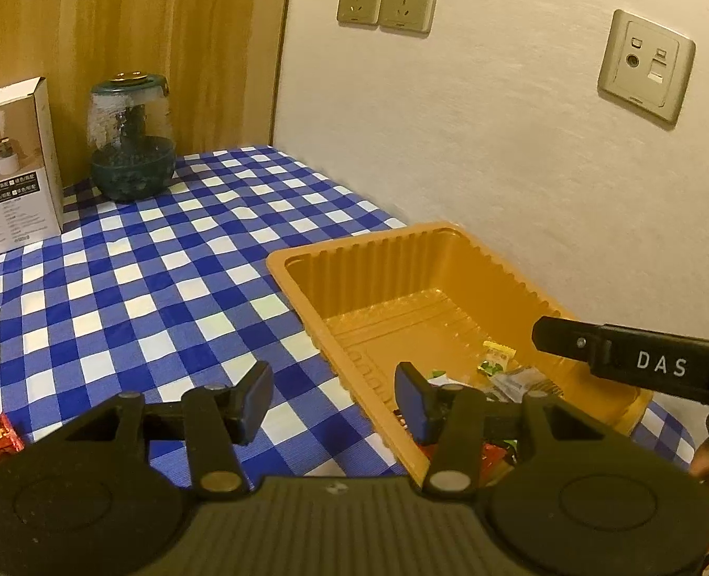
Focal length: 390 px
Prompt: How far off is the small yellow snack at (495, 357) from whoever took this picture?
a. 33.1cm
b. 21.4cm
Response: a

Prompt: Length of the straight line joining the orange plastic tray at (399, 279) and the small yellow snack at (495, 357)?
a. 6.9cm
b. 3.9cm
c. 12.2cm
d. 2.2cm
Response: c

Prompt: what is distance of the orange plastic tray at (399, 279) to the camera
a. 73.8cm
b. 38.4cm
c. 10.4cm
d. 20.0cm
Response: b

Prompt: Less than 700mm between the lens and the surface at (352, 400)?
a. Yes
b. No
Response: a

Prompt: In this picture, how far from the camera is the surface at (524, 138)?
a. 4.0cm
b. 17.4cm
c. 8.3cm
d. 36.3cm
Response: d

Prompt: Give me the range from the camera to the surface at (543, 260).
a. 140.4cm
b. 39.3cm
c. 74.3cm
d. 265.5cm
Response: b

